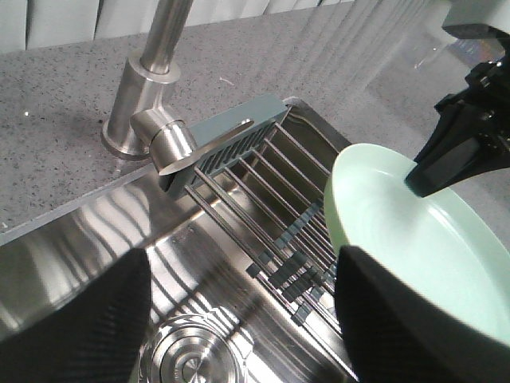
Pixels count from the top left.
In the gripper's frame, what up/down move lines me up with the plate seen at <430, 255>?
down by 105 mm
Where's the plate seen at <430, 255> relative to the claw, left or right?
right
